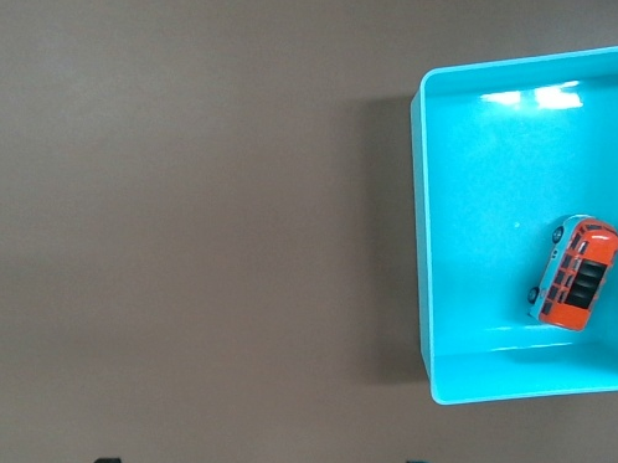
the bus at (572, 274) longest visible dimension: 122 millimeters
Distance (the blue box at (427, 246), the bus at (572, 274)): 176 millimeters
